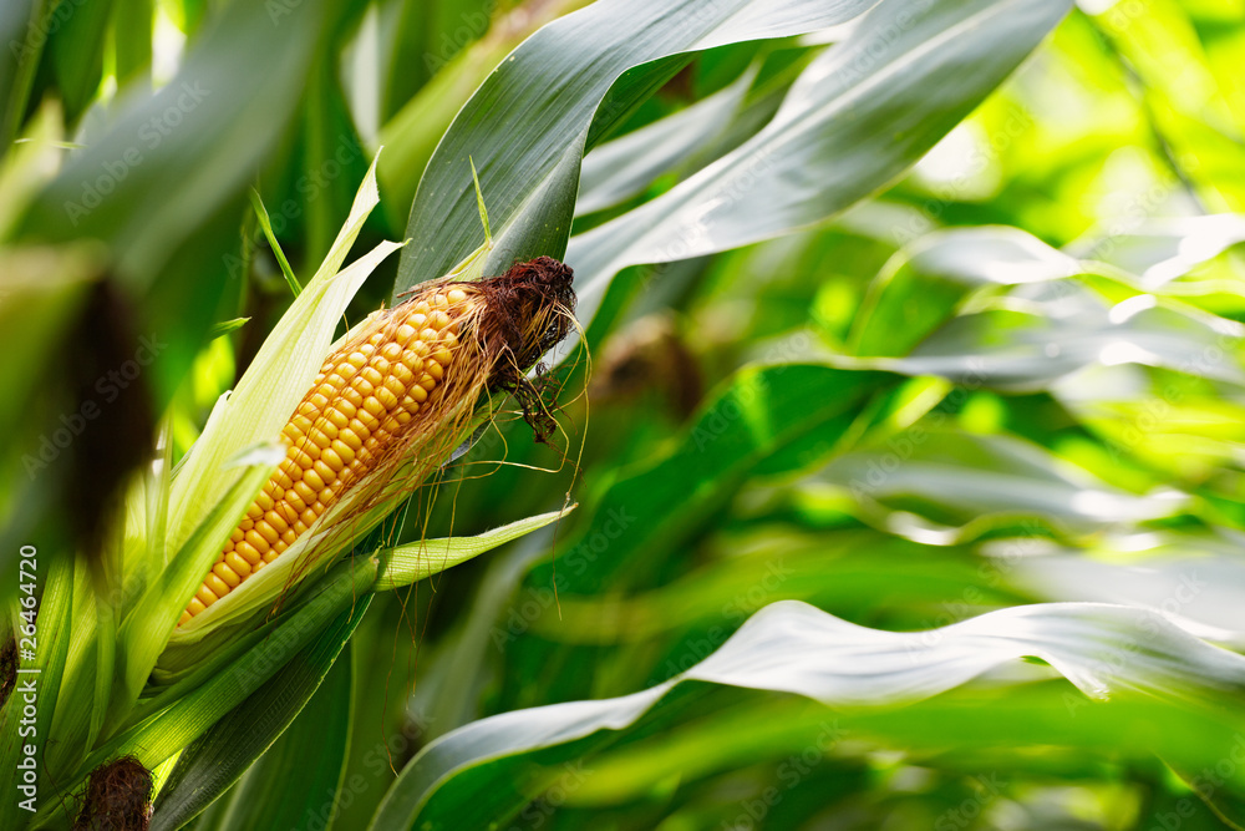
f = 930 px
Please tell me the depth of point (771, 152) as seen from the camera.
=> The depth is 49.9 cm.
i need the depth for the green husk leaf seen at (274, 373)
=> Somewhere near 32.3 cm.
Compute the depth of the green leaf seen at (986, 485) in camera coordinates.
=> 66.9 cm or so.
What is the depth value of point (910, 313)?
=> Maybe 68.0 cm.
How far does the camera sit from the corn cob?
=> 33.0 cm from the camera.
